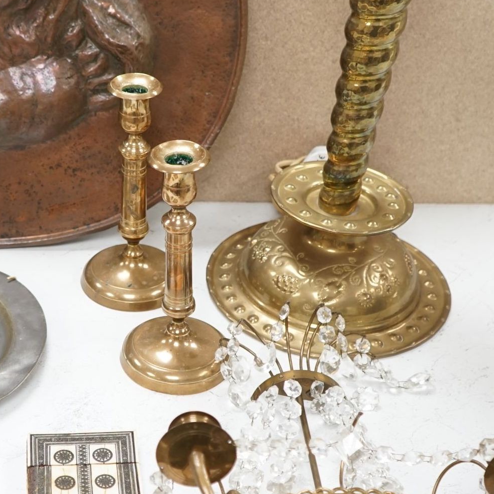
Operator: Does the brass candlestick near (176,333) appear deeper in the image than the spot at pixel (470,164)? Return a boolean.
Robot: False
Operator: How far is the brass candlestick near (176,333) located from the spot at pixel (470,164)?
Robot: roughly 0.37 m
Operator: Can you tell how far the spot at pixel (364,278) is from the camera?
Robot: It's 1.27 m away.
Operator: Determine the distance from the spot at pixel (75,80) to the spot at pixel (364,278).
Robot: Looks like 0.29 m.
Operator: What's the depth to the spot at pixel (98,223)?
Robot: I'd say 1.38 m.
